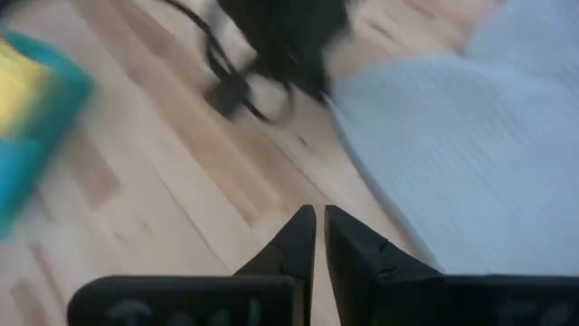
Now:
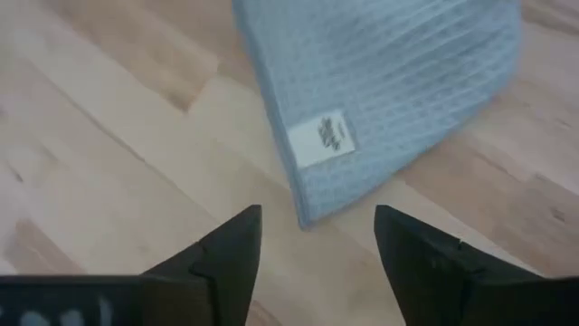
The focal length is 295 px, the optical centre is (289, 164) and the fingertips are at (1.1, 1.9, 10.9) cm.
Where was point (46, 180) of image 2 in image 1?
[140, 246]
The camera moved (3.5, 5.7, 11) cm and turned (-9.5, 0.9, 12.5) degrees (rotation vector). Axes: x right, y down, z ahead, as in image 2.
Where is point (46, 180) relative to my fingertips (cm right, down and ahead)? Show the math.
Same point in image 1: (140, 246)
Lens distortion: small
Without the rotation = (140, 246) rotated by (9.5, -0.9, -12.5) degrees = (156, 225)
Shift in x = 156 - 46 = 110 px
Pixels from centre = 156 - 289 = -133 px
Depth = (focal length * move right - pixels from centre * move ahead) / shift = (295 * 3.5 - (-133) * 11) / 110 = (1032.5 - (-1463)) / 110 = 2495.5 / 110 = 22.7 cm
Right of the camera ~ -19.0 cm
Down from the camera ~ 1.3 cm
Offset = (right, down, depth) - fingertips = (-19.0, 1.3, 22.7) - (1.1, 1.9, 10.9) = (-20.1, -0.6, 11.8) cm
Would the fingertips close on that exact spot? no
